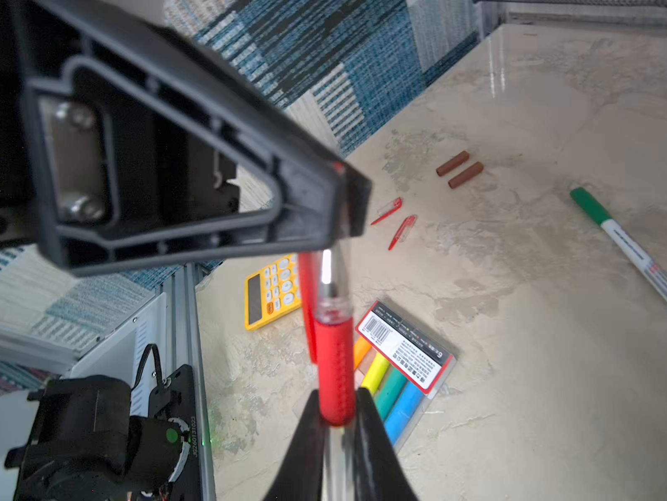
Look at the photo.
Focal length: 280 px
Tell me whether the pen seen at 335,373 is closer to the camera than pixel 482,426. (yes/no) Yes.
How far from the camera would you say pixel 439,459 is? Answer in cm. Approximately 22.2 centimeters.
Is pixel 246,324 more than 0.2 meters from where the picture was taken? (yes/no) Yes.
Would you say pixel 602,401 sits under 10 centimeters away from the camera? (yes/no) No.
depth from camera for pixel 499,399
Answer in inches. Approximately 8.8 inches.
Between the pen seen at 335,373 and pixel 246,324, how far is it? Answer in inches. Approximately 12.9 inches.
